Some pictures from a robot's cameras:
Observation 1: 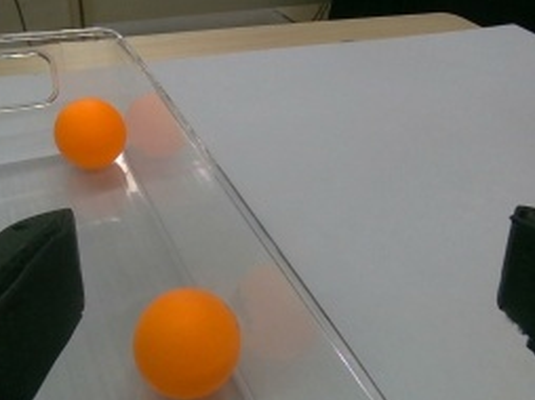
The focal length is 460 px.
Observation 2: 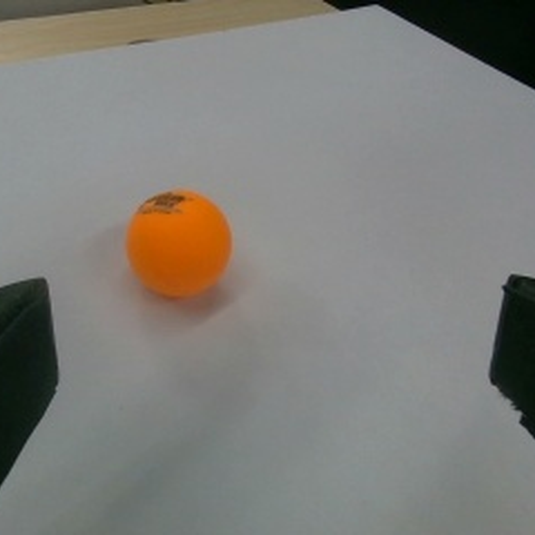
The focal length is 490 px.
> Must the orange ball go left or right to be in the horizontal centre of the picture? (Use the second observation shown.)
right
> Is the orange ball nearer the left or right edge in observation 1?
left
